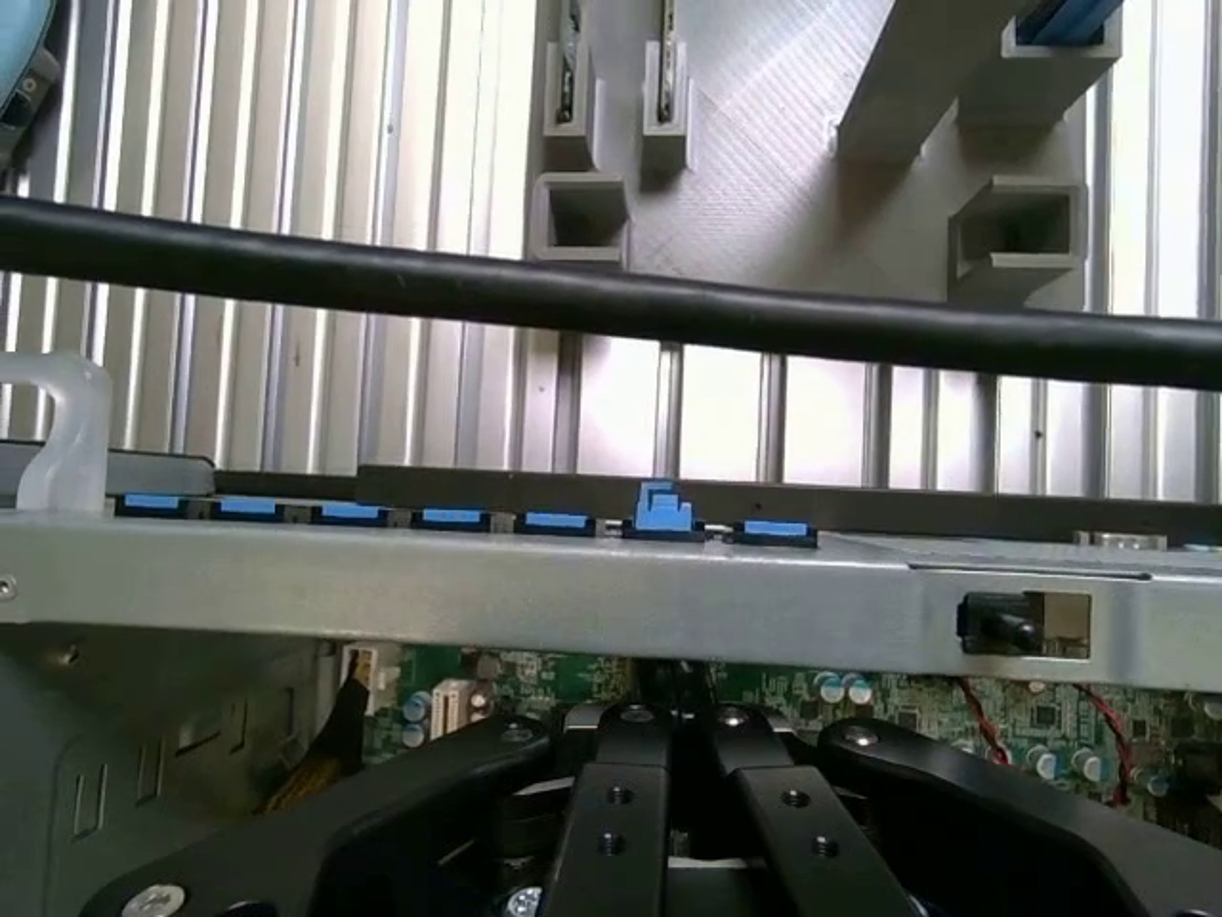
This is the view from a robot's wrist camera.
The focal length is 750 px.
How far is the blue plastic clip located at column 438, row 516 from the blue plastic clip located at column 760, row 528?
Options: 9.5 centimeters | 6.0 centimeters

6.0 centimeters

